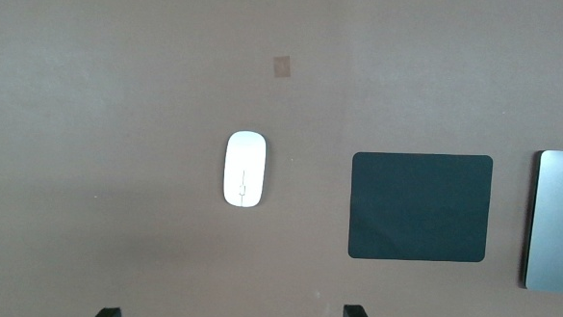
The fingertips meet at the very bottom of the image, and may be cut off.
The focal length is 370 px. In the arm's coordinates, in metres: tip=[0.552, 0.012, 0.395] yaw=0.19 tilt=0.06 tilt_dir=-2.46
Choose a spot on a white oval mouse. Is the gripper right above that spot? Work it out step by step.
White oval mouse: pixel (244, 183)
Where the gripper would land: (264, 182)
Offset right in the picture ≈ -0.029 m
Offset up in the picture ≈ 0.001 m
Picture right, in the arm's axes = (cos(yaw), sin(yaw)) = (cos(0.19), sin(0.19)) = (0.982, 0.189)
Picture up, in the arm's axes = (-sin(yaw), cos(yaw)) = (-0.189, 0.982)
Move = offset right * picture right + offset up * picture up = -0.029 * (0.982, 0.189) + 0.001 * (-0.189, 0.982) = (-0.029, -0.004) m
New position = tip + move = (0.552, 0.012) + (-0.029, -0.004) = (0.523, 0.008) m
Distance to move = sqrt((-0.029)^2 + (-0.004)^2) = 0.029 m
Lined up (within 0.02 m)? 0.029 >= 0.02, so no
